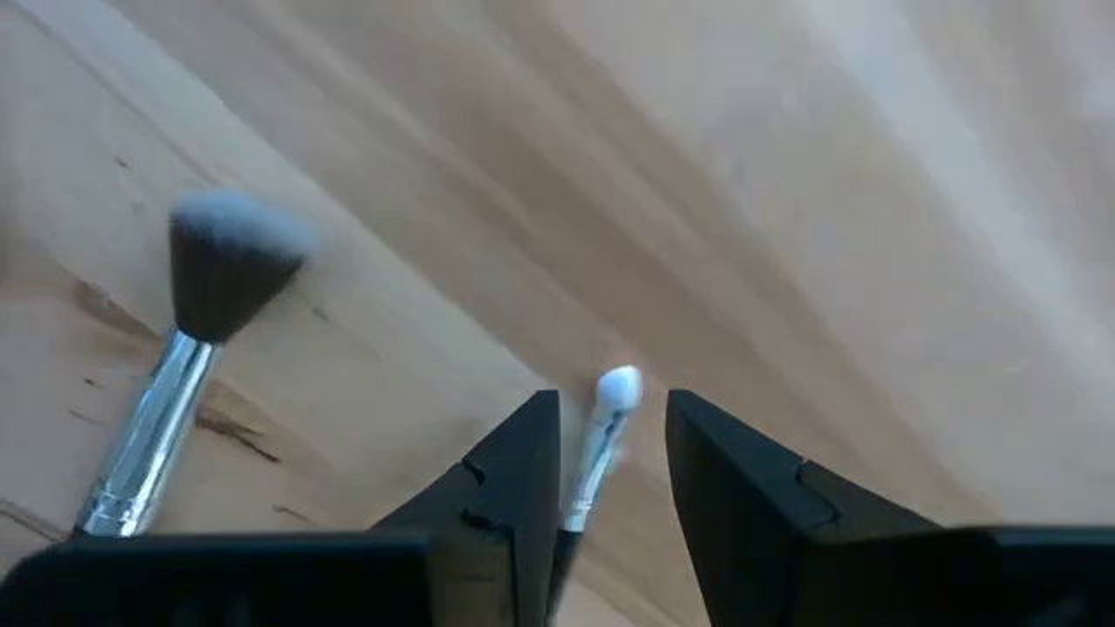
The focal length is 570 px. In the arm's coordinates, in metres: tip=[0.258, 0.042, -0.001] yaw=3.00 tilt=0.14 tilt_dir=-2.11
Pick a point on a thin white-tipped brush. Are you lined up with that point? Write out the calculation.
Thin white-tipped brush: pixel (614, 392)
Where the gripper would land: (611, 384)
Error right in the picture ≈ 0.001 m
Error up in the picture ≈ -0.002 m
Picture right, in the arm's axes = (cos(yaw), sin(yaw)) = (cos(3.00), sin(3.00)) = (-0.990, 0.141)
Picture up, in the arm's axes = (-sin(yaw), cos(yaw)) = (-0.141, -0.990)
Move = error right · picture right + error up · picture up = 0.001 · (-0.990, 0.141) + (-0.002) · (-0.141, -0.990) = (-0.001, 0.002) m
New position = tip + move = (0.258, 0.042) + (-0.001, 0.002) = (0.257, 0.044) m
Length of the move = √((-0.001)² + 0.002²) = 0.002 m
Lined up (within 0.02 m)? 0.002 < 0.02, so yes
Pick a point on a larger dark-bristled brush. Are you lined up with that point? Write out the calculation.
Larger dark-bristled brush: pixel (220, 262)
Where the gripper would land: (611, 384)
Error right in the picture ≈ -0.075 m
Error up in the picture ≈ 0.029 m
Picture right, in the arm's axes = (cos(yaw), sin(yaw)) = (cos(3.00), sin(3.00)) = (-0.990, 0.141)
Picture up, in the arm's axes = (-sin(yaw), cos(yaw)) = (-0.141, -0.990)
Move = error right · picture right + error up · picture up = -0.075 · (-0.990, 0.141) + 0.029 · (-0.141, -0.990) = (0.070, -0.039) m
New position = tip + move = (0.258, 0.042) + (0.070, -0.039) = (0.328, 0.003) m
Length of the move = √(0.070² + (-0.039)²) = 0.080 m
Lined up (within 0.02 m)? 0.080 ≥ 0.02, so no
